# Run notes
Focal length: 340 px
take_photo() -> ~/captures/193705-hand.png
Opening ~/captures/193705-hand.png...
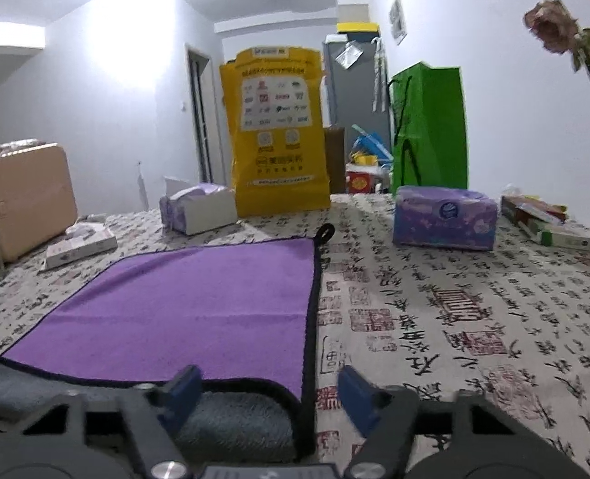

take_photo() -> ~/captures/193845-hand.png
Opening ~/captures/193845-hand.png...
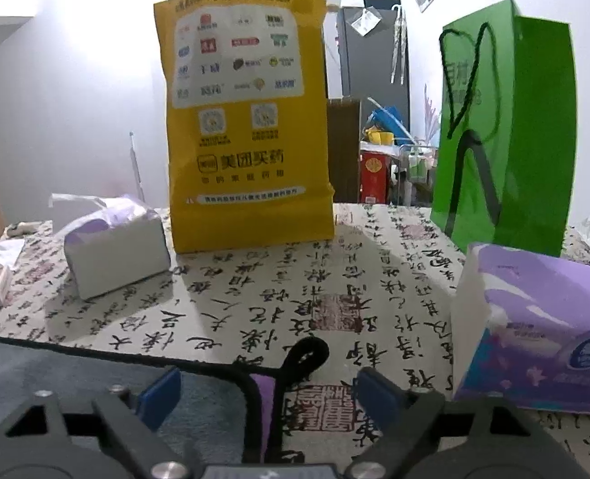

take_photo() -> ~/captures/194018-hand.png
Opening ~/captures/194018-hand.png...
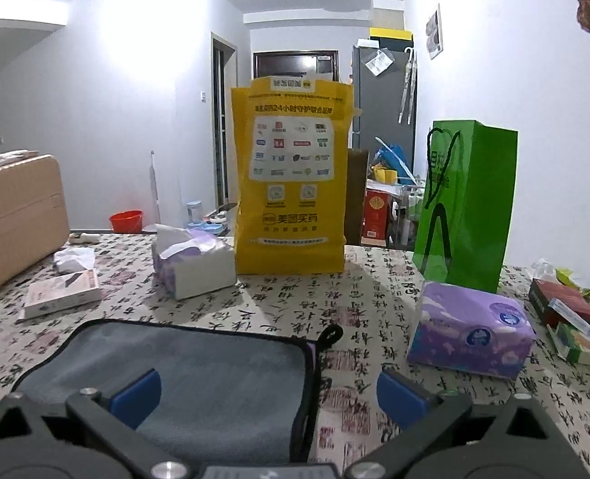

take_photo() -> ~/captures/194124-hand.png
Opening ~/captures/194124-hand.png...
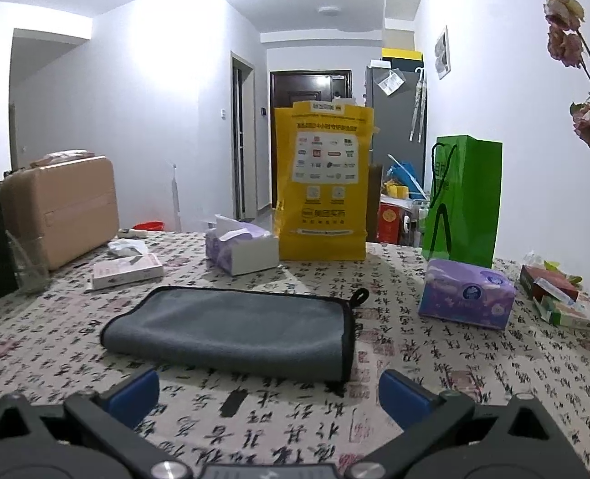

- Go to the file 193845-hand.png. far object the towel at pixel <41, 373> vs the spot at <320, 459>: towel at pixel <41, 373>
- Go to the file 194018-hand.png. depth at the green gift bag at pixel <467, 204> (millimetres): 421
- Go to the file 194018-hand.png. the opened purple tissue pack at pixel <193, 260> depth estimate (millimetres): 453
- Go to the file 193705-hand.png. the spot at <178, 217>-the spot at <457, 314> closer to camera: spot at <457, 314>
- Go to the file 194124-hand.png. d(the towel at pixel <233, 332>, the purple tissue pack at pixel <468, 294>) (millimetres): 307
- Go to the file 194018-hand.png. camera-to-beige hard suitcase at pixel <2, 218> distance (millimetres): 467
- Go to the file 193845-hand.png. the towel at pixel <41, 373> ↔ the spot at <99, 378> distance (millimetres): 51
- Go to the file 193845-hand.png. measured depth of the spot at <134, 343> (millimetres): 218
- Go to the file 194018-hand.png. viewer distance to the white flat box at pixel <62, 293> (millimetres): 420
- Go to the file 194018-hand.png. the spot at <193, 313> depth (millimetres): 423
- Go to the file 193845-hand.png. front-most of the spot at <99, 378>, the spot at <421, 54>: spot at <99, 378>
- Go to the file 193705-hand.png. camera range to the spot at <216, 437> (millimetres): 135
